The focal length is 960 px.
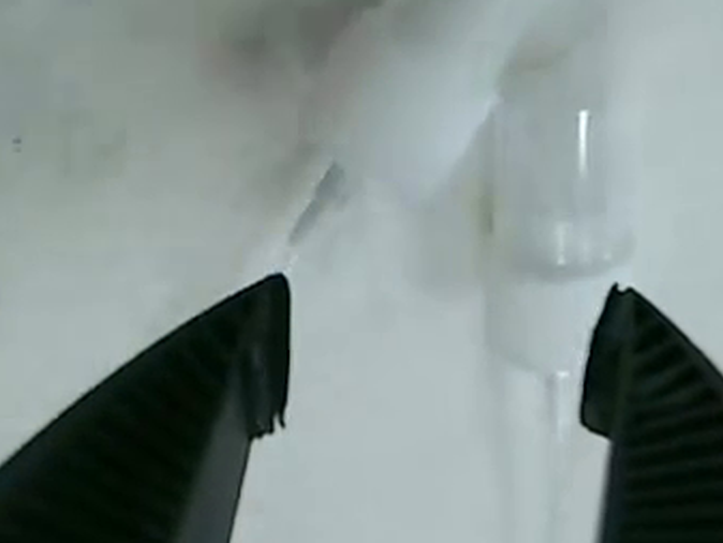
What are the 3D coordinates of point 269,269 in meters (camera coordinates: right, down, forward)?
(-0.015, 0.000, 0.161)

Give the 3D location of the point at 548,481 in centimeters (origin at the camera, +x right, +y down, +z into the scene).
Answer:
(3.5, 3.9, 18.3)

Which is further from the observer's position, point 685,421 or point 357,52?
point 357,52

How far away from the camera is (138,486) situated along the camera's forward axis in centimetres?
9.8

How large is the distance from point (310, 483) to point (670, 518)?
0.311 ft

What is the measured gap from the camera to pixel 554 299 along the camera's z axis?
0.166 m

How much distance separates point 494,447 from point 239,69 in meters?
0.083

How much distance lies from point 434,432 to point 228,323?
0.207ft

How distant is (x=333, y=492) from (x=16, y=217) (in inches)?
2.95

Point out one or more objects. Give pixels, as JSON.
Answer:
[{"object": "small clear cap", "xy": [563, 187]}]

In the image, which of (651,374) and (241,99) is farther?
(241,99)

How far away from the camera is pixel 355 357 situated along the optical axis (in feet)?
0.553

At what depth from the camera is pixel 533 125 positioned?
15.4 centimetres

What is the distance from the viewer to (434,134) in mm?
152

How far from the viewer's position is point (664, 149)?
15.7 cm

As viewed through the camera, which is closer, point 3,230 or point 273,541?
point 3,230

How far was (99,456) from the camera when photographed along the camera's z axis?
10.1cm

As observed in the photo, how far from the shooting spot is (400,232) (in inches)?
6.27
